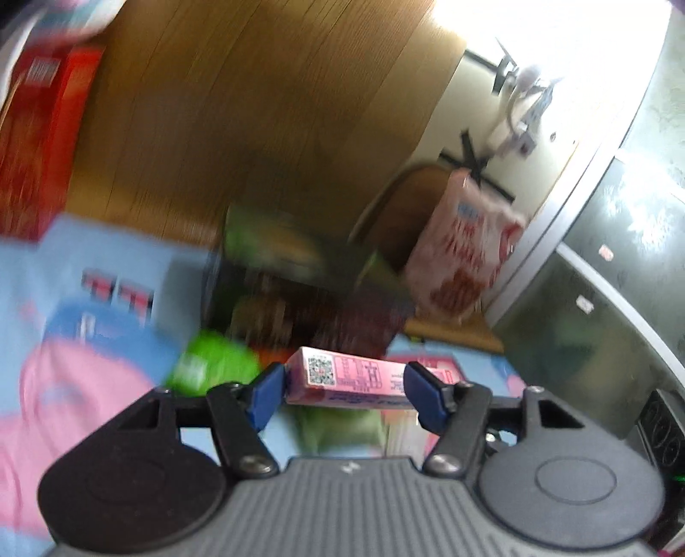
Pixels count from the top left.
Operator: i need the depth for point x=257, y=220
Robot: 32.9 centimetres
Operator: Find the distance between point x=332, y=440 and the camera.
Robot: 23.4 centimetres
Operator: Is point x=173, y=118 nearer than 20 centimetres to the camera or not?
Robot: Nope
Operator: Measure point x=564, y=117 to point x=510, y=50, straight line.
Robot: 22.5 centimetres
